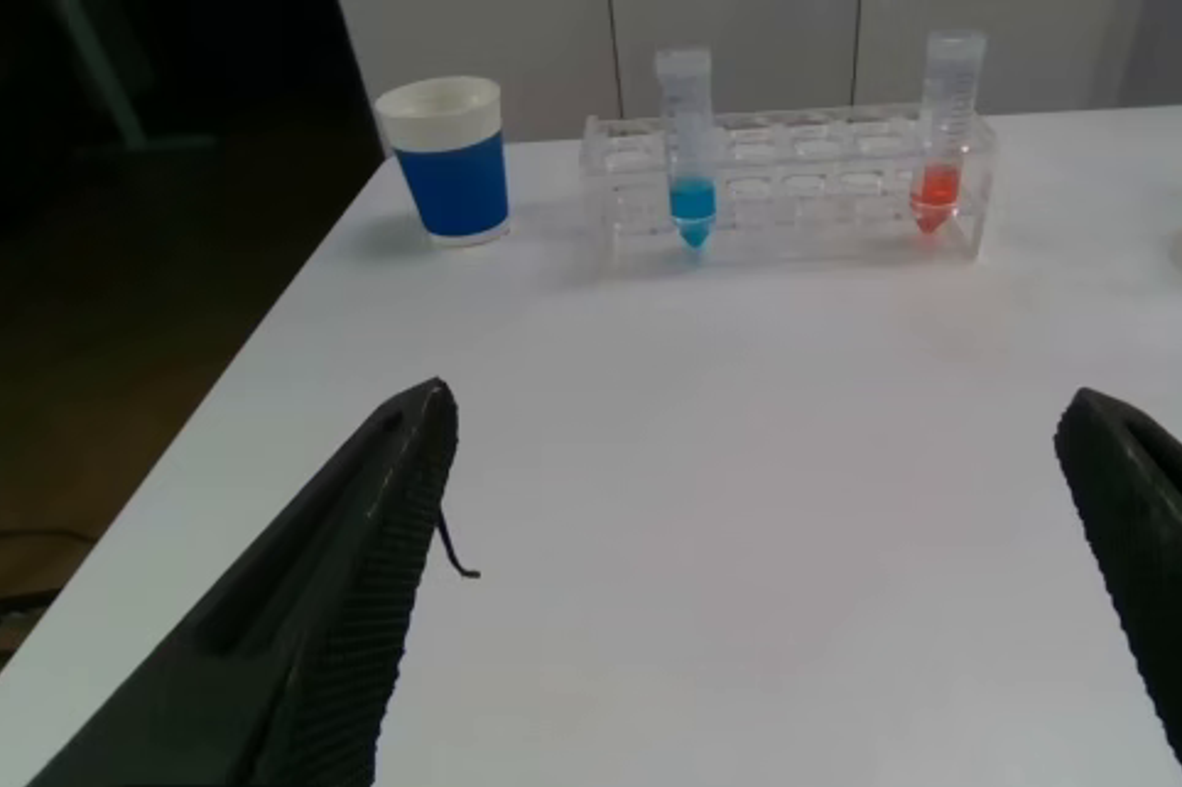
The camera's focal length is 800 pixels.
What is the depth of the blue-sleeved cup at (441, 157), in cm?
51.7
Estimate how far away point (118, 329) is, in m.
1.99
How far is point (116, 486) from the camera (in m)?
1.54
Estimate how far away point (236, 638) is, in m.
0.07
